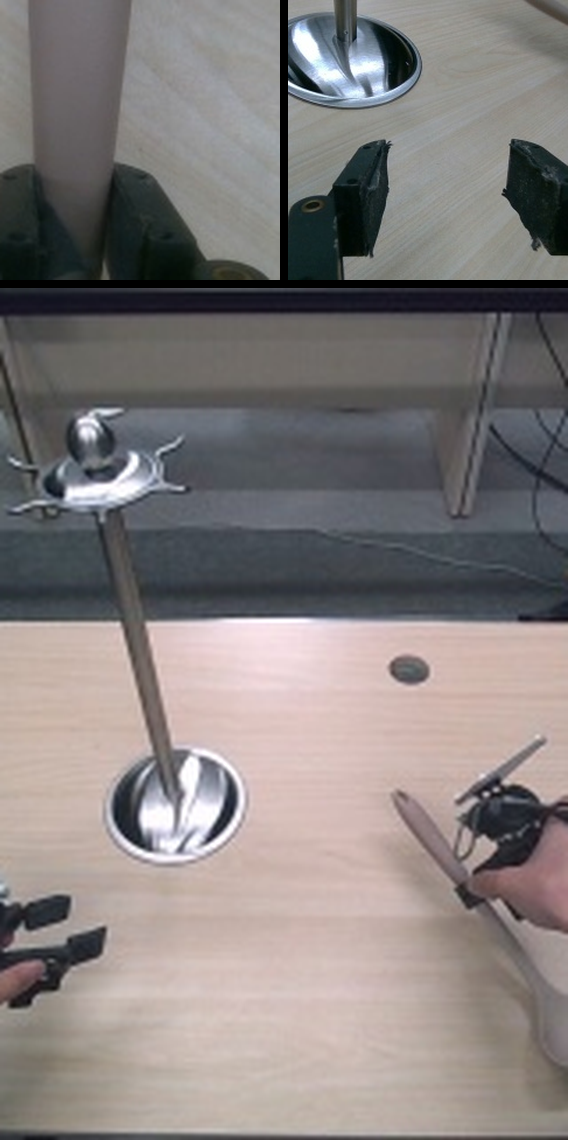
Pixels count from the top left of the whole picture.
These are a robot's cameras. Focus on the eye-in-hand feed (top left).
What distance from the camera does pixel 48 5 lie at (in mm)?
69

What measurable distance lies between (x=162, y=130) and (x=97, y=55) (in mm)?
71

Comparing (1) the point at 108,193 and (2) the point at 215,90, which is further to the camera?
(2) the point at 215,90

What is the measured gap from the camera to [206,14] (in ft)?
0.47

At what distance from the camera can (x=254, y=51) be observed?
0.15 metres

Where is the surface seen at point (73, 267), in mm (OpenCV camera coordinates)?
(-13, 25, 92)

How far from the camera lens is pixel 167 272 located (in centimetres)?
7.6

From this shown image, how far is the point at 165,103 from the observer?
14.3 centimetres

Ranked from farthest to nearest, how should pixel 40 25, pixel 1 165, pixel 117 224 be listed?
pixel 1 165
pixel 117 224
pixel 40 25

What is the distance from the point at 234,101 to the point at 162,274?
80mm

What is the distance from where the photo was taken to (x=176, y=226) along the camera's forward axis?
8.0 centimetres

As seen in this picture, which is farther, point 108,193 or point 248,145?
point 248,145

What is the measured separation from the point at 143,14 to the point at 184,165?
0.04m

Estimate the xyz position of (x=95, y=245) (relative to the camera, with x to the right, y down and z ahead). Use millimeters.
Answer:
(-9, 21, 95)

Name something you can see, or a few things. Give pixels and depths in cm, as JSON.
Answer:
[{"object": "round handle", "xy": [81, 40], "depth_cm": 7.2}]

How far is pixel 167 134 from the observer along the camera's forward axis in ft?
0.47

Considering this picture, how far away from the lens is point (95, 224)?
93 millimetres
